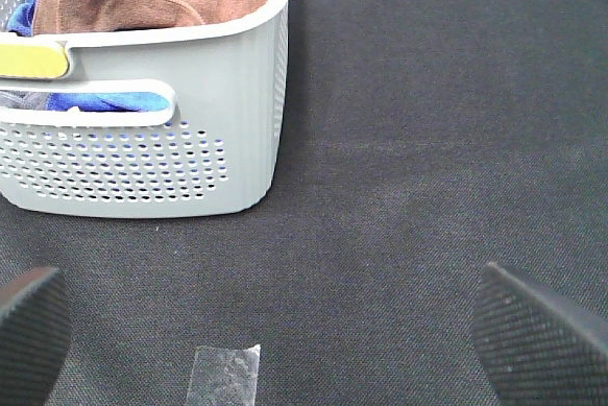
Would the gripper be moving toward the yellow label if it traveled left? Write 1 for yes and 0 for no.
1
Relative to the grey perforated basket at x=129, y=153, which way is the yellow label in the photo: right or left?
left
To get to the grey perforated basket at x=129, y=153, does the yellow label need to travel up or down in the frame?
down
